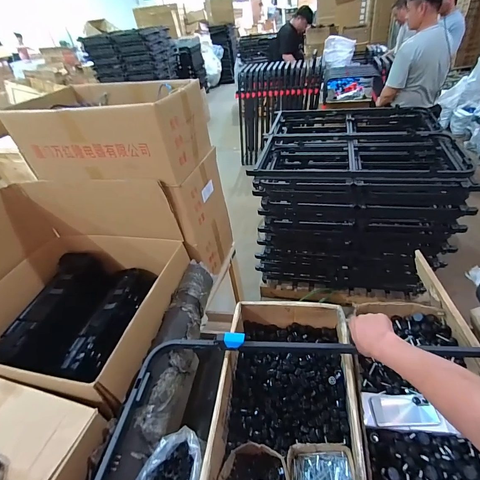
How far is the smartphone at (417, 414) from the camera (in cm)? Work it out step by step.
Edge pixels: (365, 425), (461, 434)
True size across the line of sight ≈ 25.2 cm
Size in the image = √((461 - 365)² + (434 - 425)²) = 96 px
Focal length ≈ 290 px
Depth = focal length · true size / size in the image = 290 · 25.2 / 96 = 76.1 cm
